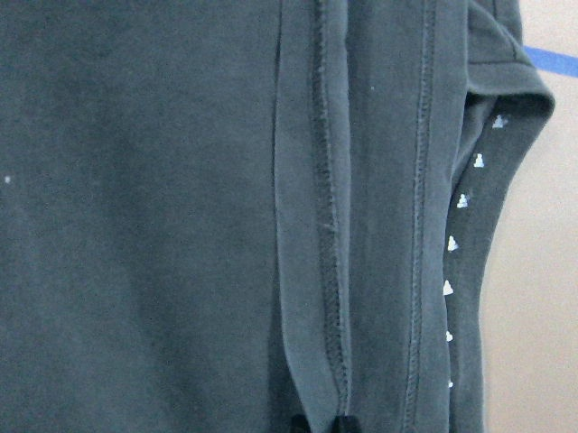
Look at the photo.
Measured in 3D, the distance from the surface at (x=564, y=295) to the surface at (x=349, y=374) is 12.6 centimeters.
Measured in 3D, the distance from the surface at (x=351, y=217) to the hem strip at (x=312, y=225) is 1.7 centimeters.
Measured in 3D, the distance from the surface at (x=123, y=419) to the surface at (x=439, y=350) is 12.4 centimeters.
